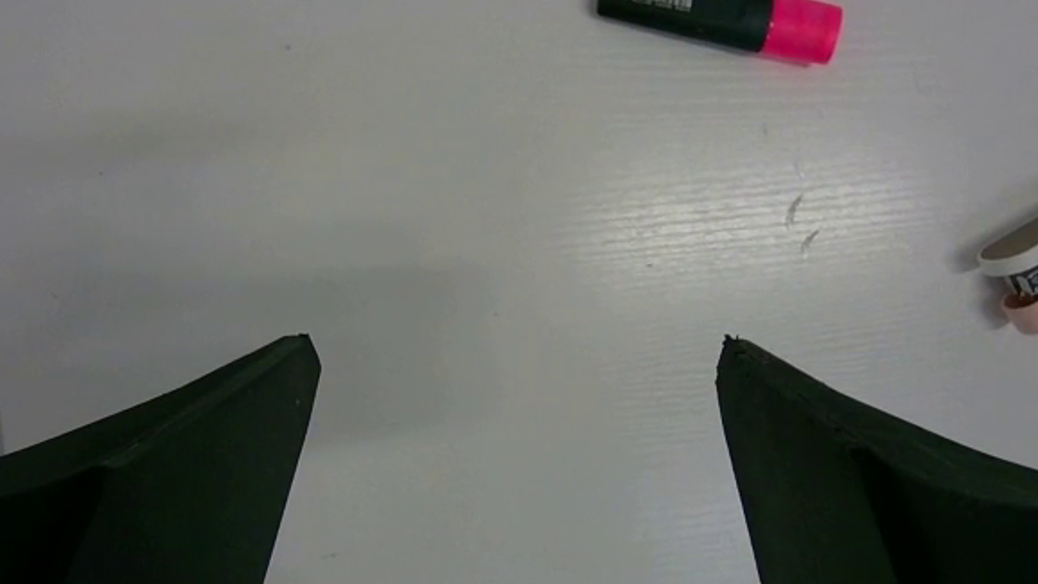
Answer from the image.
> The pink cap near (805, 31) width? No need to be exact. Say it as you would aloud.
three centimetres
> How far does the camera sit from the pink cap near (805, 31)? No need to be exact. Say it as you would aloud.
thirty centimetres
